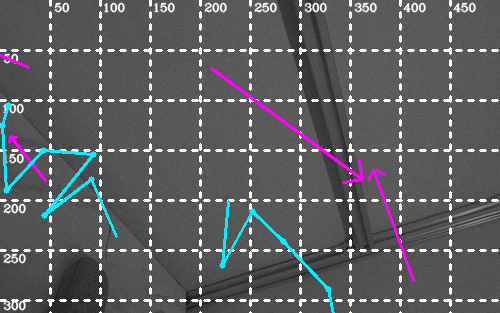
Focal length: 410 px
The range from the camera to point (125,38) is 0.530m.
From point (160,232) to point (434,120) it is 0.487m.
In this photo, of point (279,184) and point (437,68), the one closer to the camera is point (437,68).
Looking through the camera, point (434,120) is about 0.664m away.
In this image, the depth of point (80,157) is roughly 0.627m.
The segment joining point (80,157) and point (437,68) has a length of 0.523m.
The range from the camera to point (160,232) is 0.758m.
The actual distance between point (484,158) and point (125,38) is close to 0.595m.
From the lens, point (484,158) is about 0.733m away.
